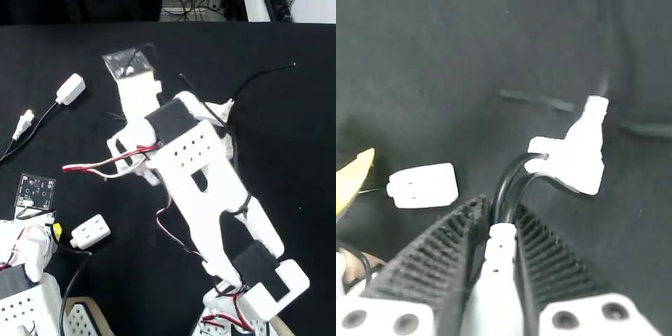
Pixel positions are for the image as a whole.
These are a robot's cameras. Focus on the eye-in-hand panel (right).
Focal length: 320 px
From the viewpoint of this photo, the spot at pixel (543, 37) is 228 millimeters away.
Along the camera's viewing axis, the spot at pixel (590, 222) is 255 millimeters out.
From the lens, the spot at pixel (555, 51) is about 229 millimeters away.
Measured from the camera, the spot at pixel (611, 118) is 234 millimeters away.
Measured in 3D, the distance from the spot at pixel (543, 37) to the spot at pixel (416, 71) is 101 millimeters.
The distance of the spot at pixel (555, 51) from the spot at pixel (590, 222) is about 136 millimeters.
